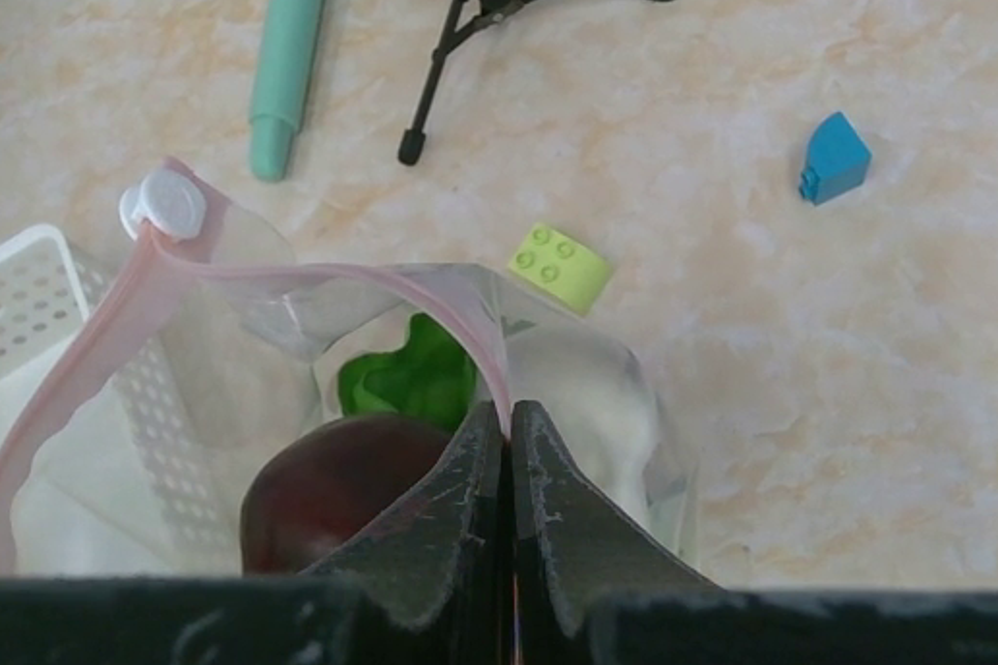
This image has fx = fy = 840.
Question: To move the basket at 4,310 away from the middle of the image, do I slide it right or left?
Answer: left

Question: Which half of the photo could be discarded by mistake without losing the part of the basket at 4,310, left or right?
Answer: right

